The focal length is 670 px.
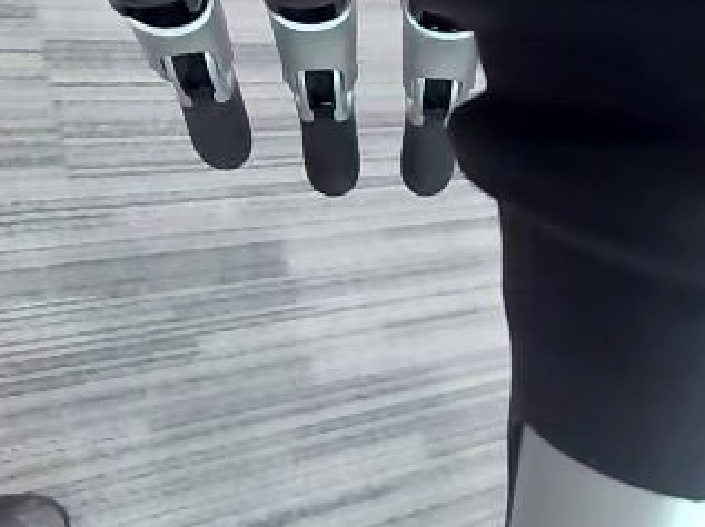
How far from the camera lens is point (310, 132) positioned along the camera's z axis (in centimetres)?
17.2

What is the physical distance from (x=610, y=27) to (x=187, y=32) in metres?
0.10

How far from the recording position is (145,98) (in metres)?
0.62

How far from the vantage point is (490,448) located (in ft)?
2.12

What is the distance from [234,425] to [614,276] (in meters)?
0.56

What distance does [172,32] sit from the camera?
0.14 metres

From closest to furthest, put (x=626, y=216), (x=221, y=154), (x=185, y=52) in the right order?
(x=626, y=216), (x=185, y=52), (x=221, y=154)

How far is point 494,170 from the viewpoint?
68 mm

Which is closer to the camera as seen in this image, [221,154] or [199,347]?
[221,154]

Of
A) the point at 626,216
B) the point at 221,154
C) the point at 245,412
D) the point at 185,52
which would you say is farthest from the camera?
the point at 245,412

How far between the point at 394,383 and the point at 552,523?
558 mm

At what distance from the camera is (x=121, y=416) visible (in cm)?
56.6

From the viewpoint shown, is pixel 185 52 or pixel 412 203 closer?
pixel 185 52

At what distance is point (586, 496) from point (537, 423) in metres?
0.01

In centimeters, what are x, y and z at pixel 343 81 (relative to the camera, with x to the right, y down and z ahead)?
(-0.2, -4.1, 15.5)

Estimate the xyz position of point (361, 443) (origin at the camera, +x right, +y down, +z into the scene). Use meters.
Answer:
(0.009, 0.164, 0.612)

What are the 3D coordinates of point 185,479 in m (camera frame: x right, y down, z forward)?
(-0.133, 0.176, 0.568)

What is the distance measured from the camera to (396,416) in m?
0.62

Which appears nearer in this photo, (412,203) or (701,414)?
(701,414)

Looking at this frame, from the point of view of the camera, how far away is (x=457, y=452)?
0.64 m

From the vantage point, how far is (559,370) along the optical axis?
7.2 centimetres

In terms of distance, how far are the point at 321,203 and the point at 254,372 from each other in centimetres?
16.7

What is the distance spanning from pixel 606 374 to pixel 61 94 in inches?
24.00
